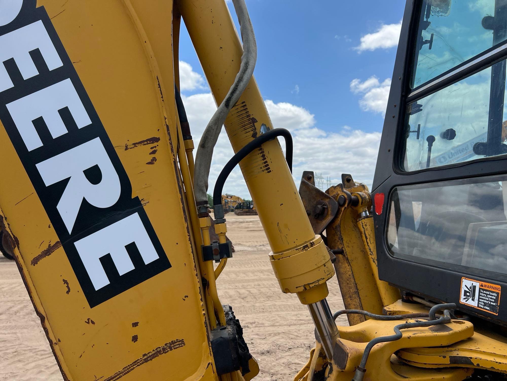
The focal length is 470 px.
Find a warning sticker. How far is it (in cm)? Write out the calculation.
Location: (480, 295)
Endpoints: (461, 286), (499, 303)
Apparent size = sqrt((499 - 461)**2 + (303 - 286)**2) = 42 px
Real size ~ 13.3 cm
Distance = focal length * real size / apparent size = 470 * 13.3 / 42 = 148.8 cm
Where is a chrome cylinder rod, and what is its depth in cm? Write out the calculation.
Location: (324, 326)
Endpoints: (318, 301), (331, 359)
Apparent size = sqrt((331 - 318)**2 + (359 - 301)**2) = 59 px
Real size ~ 19.7 cm
Distance = focal length * real size / apparent size = 470 * 19.7 / 59 = 156.9 cm
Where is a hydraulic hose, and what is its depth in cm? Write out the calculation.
Location: (242, 156)
Endpoints: (213, 195), (286, 129)
Apparent size = sqrt((286 - 213)**2 + (195 - 129)**2) = 98 px
Real size ~ 31.4 cm
Distance = focal length * real size / apparent size = 470 * 31.4 / 98 = 150.6 cm
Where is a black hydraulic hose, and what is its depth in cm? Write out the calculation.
Location: (379, 316)
Endpoints: (333, 313), (429, 316)
Apparent size = sqrt((429 - 333)**2 + (316 - 313)**2) = 96 px
Real size ~ 34.1 cm
Distance = focal length * real size / apparent size = 470 * 34.1 / 96 = 166.9 cm
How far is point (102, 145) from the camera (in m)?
1.295
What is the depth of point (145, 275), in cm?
130.1
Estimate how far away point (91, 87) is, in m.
1.299
